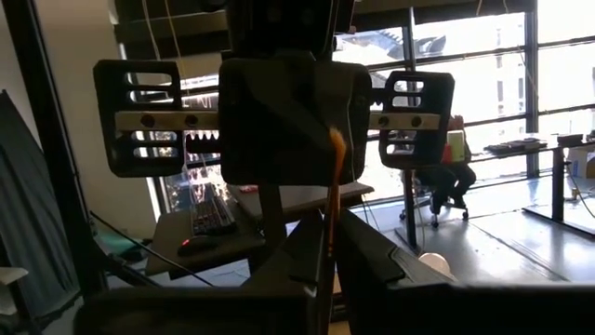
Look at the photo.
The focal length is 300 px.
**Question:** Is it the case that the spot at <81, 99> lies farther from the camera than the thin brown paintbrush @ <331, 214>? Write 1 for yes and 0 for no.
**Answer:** 1

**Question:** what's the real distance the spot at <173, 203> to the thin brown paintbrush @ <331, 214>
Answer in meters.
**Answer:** About 3.702 m.

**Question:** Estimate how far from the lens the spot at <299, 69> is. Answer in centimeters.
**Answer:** About 13.8 cm.

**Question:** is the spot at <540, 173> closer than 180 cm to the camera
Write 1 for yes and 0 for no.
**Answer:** 0

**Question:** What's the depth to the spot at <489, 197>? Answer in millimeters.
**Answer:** About 3535 mm.

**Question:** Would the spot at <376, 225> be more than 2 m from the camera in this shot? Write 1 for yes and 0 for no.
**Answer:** 1

